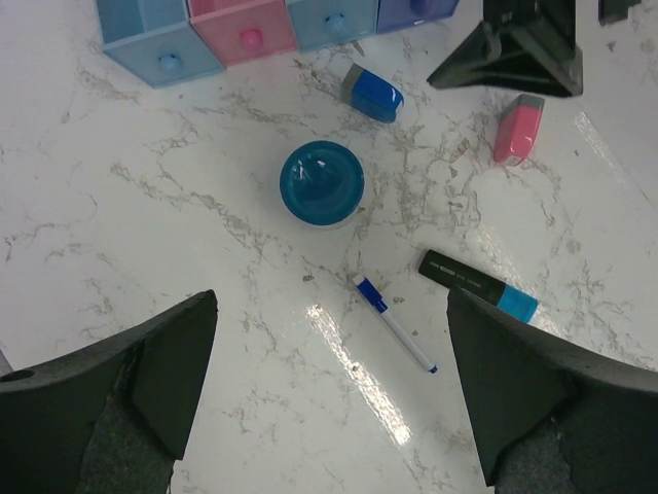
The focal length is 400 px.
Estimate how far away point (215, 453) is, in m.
0.376
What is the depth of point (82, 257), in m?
0.387
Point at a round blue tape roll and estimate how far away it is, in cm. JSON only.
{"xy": [321, 184], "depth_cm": 30.4}
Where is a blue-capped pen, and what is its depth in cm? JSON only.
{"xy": [393, 322], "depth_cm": 36.6}
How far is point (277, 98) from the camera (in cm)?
38.0
